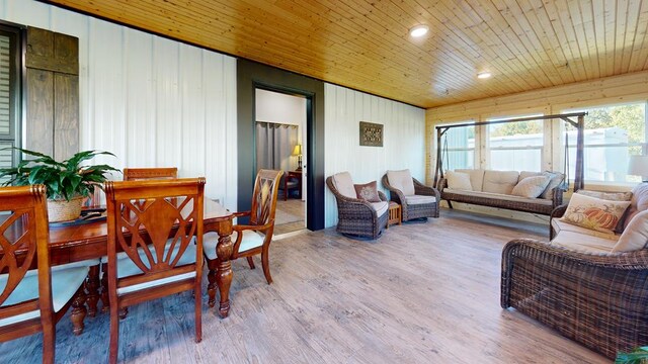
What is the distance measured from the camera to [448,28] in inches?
99.7

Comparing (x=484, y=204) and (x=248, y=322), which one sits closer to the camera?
(x=248, y=322)

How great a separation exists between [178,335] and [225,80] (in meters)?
2.71

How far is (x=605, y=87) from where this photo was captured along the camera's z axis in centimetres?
401

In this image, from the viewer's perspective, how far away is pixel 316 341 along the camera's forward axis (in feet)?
5.35

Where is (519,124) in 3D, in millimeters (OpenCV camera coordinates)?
(3888, -1135, 5031)

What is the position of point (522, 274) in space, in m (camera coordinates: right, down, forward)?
(1.44, 0.67, 1.84)

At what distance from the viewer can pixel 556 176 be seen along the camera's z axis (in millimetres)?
4070

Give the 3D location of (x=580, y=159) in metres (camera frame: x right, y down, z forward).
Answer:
(3.85, -0.34, 3.81)

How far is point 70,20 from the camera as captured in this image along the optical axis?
2.24m

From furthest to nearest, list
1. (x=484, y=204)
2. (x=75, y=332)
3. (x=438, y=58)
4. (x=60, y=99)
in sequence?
1. (x=484, y=204)
2. (x=438, y=58)
3. (x=60, y=99)
4. (x=75, y=332)

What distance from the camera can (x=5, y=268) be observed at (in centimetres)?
117

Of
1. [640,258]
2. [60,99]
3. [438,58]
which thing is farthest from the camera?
[438,58]

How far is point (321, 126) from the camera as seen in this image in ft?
13.7

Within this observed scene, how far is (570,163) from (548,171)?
0.32 metres

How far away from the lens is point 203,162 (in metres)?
3.00

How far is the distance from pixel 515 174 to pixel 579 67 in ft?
6.08

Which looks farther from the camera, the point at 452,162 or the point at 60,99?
the point at 452,162

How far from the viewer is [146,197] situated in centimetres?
133

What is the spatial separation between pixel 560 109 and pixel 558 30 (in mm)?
2672

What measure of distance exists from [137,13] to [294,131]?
18.4 ft

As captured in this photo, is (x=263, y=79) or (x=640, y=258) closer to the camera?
(x=640, y=258)

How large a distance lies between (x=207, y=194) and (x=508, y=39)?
12.6 ft
